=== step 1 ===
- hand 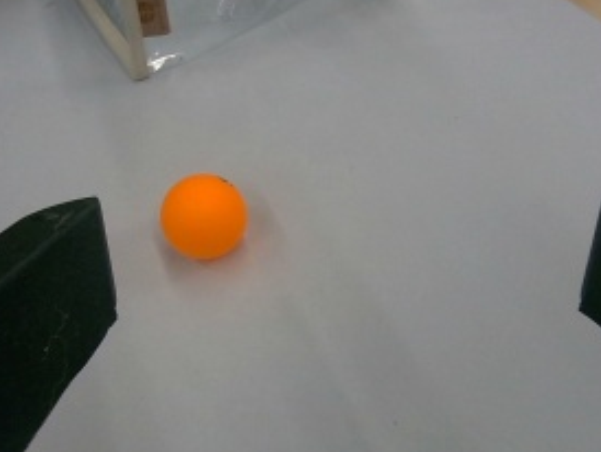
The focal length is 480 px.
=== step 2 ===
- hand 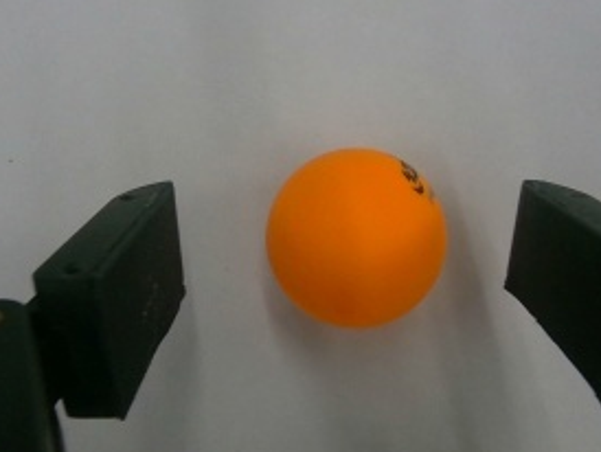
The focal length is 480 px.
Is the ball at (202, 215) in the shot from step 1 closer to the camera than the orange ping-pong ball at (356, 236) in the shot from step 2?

No.

